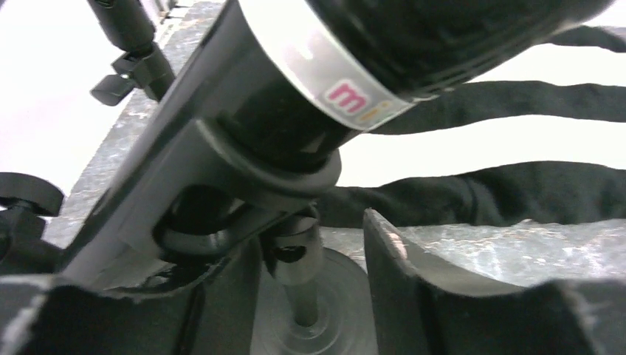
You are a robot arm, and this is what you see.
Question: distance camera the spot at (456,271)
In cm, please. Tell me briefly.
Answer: It's about 8.2 centimeters away.

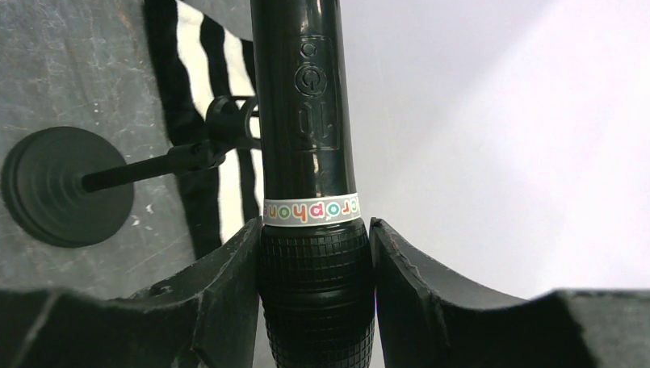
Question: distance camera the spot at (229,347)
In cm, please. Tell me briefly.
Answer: It's about 8.3 centimeters away.

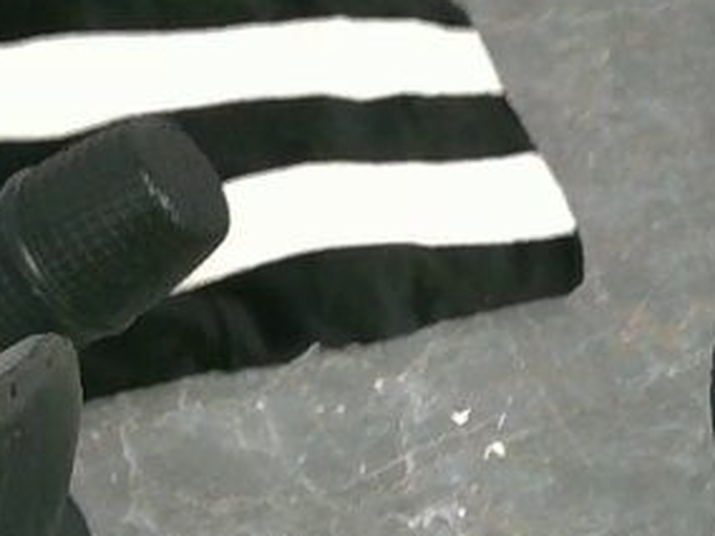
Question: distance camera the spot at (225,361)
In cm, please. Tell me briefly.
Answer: It's about 53.2 centimeters away.

